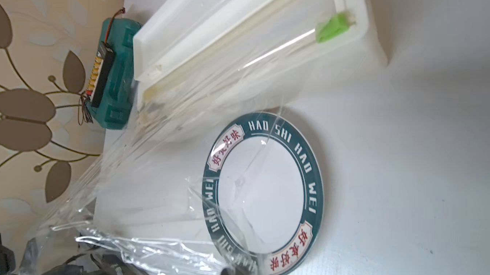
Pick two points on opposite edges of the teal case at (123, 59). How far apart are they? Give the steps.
Real size ≈ 24.5 cm
Opposite edges: (102, 126), (136, 22)
Size in the image = √((136 − 102)² + (126 − 22)²) = 109 px
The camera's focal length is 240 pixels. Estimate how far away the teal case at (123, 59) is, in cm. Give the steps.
Depth = focal length × real size / size in the image = 240 × 24.5 / 109 = 53.9 cm
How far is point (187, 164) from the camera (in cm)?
40.3
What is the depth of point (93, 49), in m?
0.763
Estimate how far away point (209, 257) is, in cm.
34.1
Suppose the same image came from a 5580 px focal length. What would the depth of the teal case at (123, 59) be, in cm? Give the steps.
Depth = focal length × real size / size in the image = 5580 × 24.5 / 109 = 1254.2 cm
